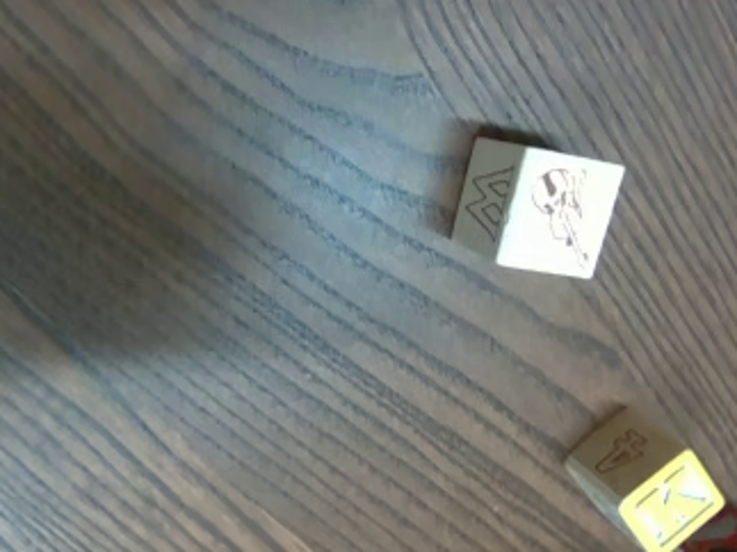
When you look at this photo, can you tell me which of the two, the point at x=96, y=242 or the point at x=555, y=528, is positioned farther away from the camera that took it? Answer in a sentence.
The point at x=555, y=528 is deeper.
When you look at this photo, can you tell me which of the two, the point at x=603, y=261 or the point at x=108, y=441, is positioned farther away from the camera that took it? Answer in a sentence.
The point at x=603, y=261 is deeper.
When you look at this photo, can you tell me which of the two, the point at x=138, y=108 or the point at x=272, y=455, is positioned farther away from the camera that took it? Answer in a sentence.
The point at x=272, y=455 is deeper.
